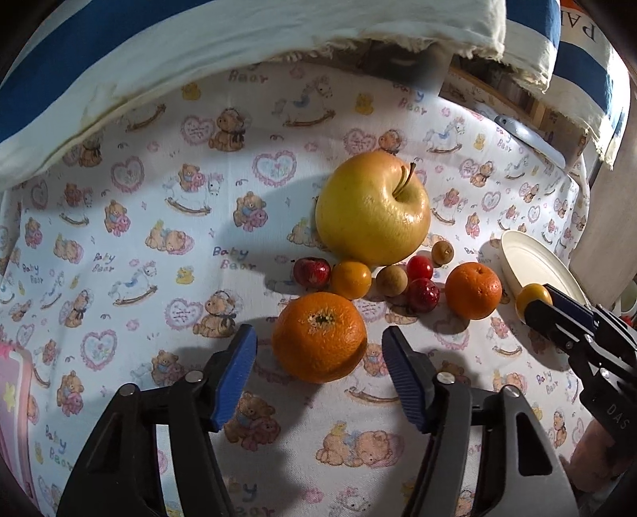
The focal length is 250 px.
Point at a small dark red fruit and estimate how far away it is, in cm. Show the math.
Pixel: (310, 271)
Endpoints: (293, 270), (330, 274)
Span in pixels = sqrt((330 - 293)^2 + (274 - 270)^2) = 37 px
True span: about 2.5 cm
Depth = focal length * true span / span in pixels = 250 * 2.5 / 37 = 16.9 cm
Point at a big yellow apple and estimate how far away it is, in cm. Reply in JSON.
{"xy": [372, 207], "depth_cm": 14.8}
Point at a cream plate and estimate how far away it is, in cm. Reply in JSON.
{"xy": [527, 263], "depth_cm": 24.3}
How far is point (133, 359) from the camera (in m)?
0.114
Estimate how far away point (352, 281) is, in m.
0.161
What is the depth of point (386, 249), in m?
0.159
